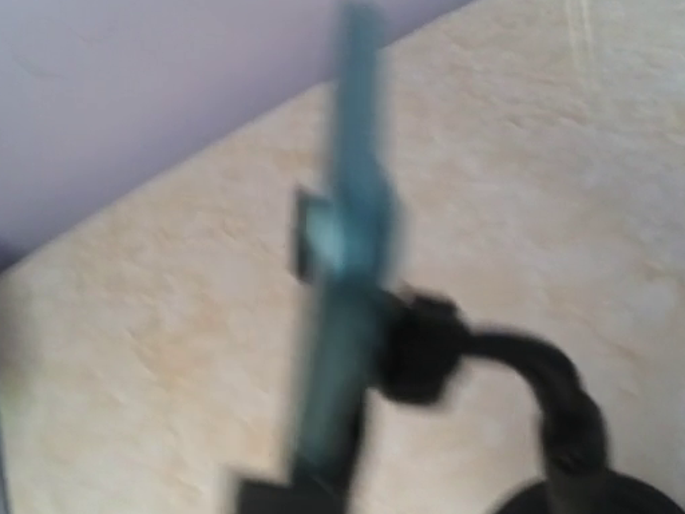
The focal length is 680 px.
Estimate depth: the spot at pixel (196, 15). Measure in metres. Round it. That's 0.60m.
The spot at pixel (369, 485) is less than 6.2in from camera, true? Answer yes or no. No.
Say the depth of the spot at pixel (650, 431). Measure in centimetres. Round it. Roughly 31cm.
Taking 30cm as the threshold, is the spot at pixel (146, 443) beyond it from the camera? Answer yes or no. Yes.
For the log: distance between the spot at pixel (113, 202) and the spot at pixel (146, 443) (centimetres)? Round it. It's about 33cm.
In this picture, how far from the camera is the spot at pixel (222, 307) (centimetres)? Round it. Its depth is about 47cm.
